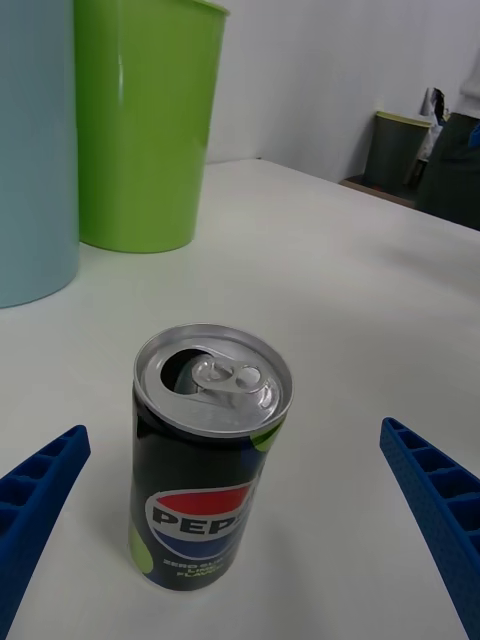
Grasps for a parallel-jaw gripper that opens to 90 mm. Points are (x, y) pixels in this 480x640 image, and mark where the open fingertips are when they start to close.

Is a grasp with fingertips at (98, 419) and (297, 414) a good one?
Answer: Yes

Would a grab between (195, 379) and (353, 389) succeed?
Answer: No

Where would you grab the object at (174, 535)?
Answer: [[104, 413], [304, 444]]

